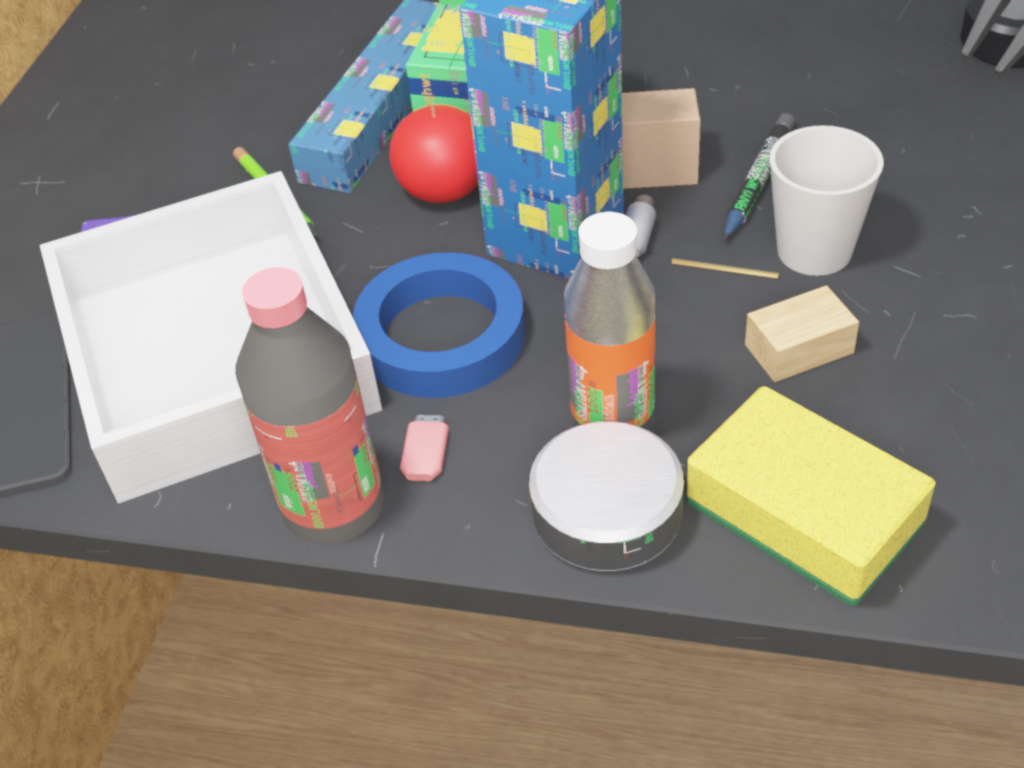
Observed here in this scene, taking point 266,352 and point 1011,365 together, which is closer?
point 266,352

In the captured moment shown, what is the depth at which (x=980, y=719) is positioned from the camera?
1.47 meters

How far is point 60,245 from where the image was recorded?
866 millimetres

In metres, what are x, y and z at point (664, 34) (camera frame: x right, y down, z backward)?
(0.125, -0.287, -1.075)

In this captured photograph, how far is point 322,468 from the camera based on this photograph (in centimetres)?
69.8

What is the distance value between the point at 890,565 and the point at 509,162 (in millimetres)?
340

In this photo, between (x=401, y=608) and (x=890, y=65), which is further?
(x=401, y=608)

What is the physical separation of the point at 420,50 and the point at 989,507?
19.94 inches

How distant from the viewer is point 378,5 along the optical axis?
1.14m

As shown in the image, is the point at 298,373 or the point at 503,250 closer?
the point at 298,373

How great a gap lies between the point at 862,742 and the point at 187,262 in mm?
960

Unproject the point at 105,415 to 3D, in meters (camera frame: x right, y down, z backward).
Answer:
(-0.250, 0.019, -0.806)

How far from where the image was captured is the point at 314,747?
4.952 ft

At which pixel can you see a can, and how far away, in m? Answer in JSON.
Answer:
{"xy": [607, 496], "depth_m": 0.711}

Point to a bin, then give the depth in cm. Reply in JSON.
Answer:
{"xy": [181, 327], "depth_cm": 87.4}

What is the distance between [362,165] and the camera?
97.0 centimetres

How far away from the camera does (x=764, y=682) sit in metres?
1.52

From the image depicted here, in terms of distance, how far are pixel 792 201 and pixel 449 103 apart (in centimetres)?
27.4

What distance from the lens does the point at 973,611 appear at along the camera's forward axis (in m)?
0.69
